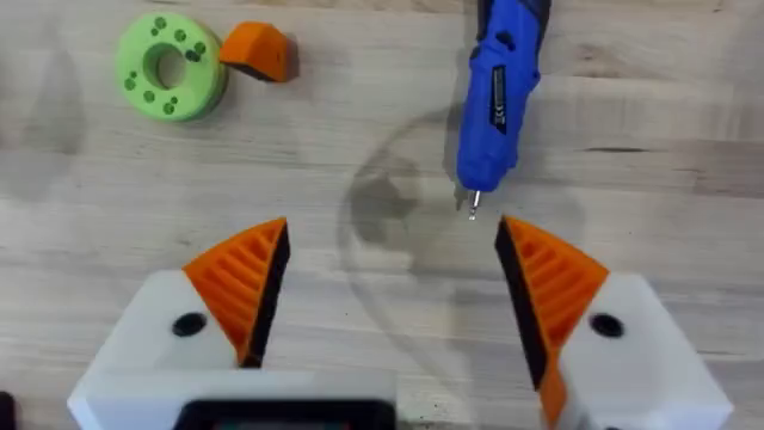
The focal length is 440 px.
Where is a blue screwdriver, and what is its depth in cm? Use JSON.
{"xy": [505, 77], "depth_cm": 32.5}
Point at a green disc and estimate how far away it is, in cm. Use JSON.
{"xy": [160, 34], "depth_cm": 35.9}
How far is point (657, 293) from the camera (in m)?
0.382
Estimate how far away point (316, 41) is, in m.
0.372
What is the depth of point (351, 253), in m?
0.395
